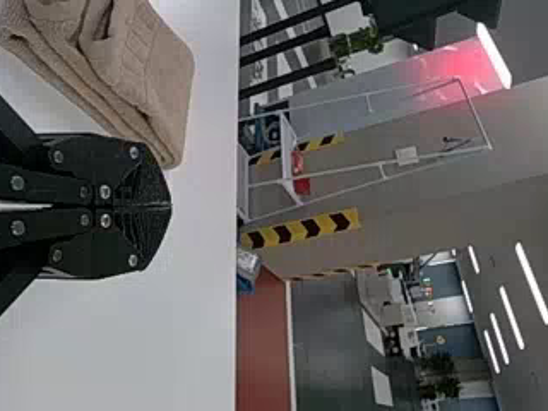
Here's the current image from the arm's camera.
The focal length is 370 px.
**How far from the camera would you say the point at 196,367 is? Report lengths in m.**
approx. 0.44 m

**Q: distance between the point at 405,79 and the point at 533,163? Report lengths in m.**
approx. 1.05 m

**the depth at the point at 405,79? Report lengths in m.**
approx. 2.58 m

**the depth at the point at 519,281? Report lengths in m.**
approx. 6.35 m

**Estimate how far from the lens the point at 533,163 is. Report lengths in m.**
approx. 1.93 m

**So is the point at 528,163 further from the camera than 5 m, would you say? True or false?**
false

